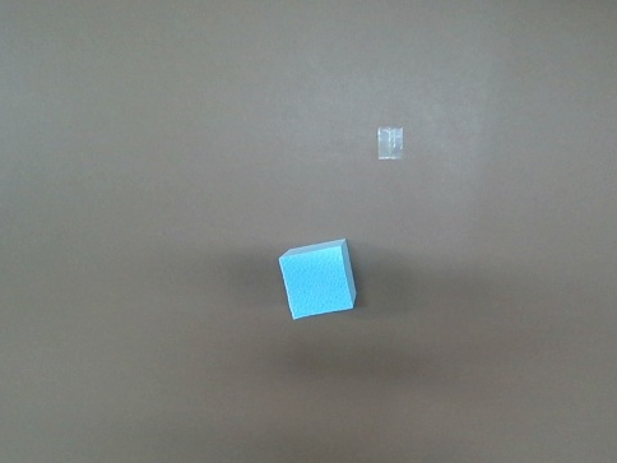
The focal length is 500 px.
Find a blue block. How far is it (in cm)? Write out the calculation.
Pixel: (319, 279)
Edge pixels: (311, 246), (325, 313)
Size in pixels = sqrt((325 - 311)**2 + (313 - 246)**2) = 68 px
Physical size ~ 6.4 cm
Depth = focal length * physical size / size in pixels = 500 * 6.4 / 68 = 47.1 cm
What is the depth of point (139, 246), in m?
0.517
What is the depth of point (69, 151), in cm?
49.6
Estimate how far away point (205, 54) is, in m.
0.469
